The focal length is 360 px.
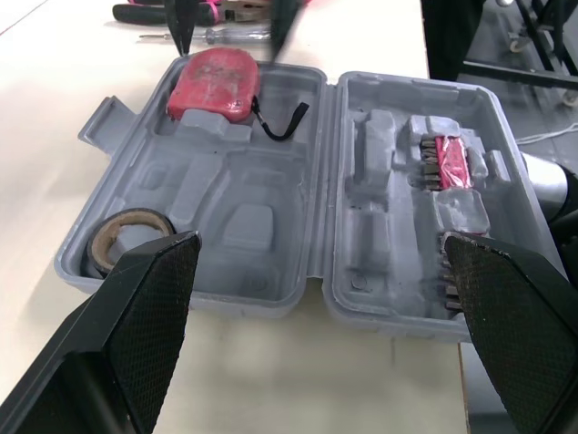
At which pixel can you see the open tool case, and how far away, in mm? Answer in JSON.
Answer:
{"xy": [253, 216], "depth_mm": 203}

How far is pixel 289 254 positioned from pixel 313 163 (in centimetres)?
6.2

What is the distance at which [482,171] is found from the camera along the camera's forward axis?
8.77 inches

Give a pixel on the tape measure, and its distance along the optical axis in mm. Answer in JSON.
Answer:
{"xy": [214, 81], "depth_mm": 253}

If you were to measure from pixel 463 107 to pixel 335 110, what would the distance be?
0.343ft

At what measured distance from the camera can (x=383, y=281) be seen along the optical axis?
0.183 meters

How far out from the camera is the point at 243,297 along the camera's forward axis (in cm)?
16.0

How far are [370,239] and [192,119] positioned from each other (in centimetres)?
14.0

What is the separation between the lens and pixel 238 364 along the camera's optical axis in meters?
0.160

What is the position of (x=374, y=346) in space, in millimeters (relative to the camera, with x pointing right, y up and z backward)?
(40, -60, -167)

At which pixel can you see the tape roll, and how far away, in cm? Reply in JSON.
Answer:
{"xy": [121, 239], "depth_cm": 18.5}

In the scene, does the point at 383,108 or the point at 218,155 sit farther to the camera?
the point at 383,108

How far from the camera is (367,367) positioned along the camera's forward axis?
161 mm

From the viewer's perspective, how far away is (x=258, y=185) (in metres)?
0.219

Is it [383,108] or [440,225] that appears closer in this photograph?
[440,225]

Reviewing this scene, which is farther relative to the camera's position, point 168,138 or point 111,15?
point 111,15

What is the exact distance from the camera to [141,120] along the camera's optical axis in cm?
23.5

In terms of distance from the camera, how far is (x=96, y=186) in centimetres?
19.8

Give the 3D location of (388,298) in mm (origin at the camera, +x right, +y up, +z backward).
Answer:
(49, -40, -177)

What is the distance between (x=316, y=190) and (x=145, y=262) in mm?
144
